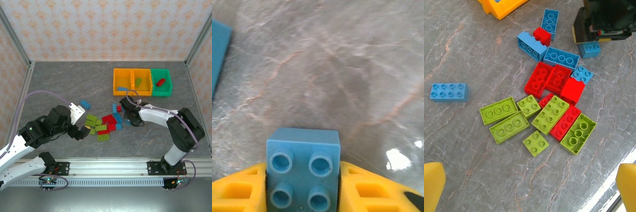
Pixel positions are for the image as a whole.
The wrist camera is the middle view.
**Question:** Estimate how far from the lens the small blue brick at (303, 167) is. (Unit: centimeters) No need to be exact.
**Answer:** 8 cm

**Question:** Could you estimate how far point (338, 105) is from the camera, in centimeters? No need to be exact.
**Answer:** 9 cm

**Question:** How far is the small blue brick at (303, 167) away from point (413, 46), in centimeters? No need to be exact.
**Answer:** 7 cm

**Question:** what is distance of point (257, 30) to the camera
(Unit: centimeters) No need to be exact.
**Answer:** 9 cm

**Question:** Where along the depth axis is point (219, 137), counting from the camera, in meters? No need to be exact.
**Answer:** 0.10 m

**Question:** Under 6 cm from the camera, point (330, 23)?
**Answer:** No

